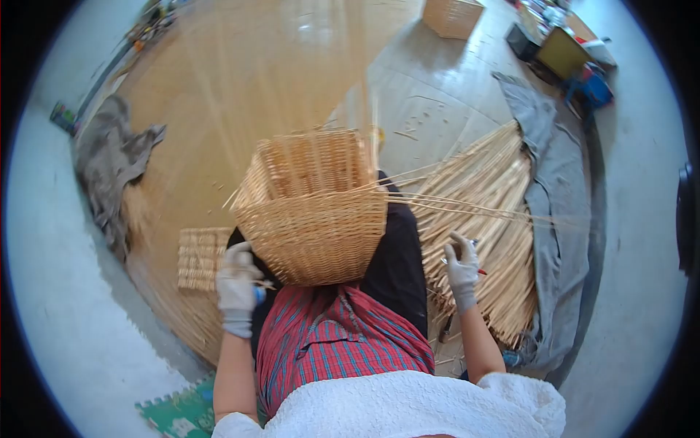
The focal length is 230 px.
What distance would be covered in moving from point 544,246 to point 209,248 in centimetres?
151.5

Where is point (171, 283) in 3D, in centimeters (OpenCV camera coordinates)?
(-84.1, 30.4, 77.1)

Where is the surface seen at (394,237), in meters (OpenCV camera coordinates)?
(0.099, 0.044, 0.509)

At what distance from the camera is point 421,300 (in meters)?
0.49

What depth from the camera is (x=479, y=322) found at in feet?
1.31

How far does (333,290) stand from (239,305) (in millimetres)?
391

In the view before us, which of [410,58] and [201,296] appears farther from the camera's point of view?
[410,58]

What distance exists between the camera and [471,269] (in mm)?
450

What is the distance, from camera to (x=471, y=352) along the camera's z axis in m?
0.38

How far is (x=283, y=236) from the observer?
0.50m

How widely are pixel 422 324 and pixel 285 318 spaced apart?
322 millimetres

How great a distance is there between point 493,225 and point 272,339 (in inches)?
35.11

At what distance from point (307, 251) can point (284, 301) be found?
13.8 cm

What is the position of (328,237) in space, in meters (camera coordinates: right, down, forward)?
(-0.052, 0.043, 0.518)

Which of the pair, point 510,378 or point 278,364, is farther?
point 278,364

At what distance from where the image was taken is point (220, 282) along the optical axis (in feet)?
1.09

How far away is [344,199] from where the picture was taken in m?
0.44

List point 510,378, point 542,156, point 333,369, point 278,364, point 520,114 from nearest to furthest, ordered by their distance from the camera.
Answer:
1. point 510,378
2. point 333,369
3. point 278,364
4. point 542,156
5. point 520,114

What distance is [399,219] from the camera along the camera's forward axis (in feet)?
1.69

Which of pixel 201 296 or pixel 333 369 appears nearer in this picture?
pixel 333 369

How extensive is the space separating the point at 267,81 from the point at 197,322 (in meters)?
1.37

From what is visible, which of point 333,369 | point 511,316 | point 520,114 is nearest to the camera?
point 333,369

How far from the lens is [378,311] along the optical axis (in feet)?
1.52
